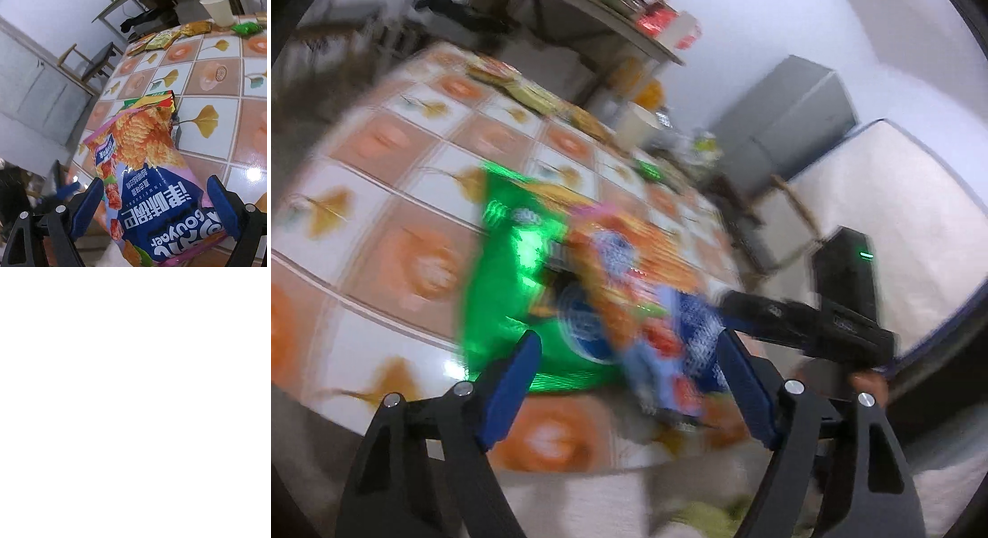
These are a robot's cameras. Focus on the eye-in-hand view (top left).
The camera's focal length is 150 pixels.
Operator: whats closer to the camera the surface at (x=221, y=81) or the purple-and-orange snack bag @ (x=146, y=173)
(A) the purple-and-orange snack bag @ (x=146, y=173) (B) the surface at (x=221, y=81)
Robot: A
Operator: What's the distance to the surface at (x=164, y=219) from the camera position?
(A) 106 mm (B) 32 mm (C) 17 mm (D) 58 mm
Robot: A
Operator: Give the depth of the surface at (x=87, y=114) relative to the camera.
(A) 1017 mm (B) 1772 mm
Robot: B
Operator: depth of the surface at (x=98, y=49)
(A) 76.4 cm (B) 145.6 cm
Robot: B
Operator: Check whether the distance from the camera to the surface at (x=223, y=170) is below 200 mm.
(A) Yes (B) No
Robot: A
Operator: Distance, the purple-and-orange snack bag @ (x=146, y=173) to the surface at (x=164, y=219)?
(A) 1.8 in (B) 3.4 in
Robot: A
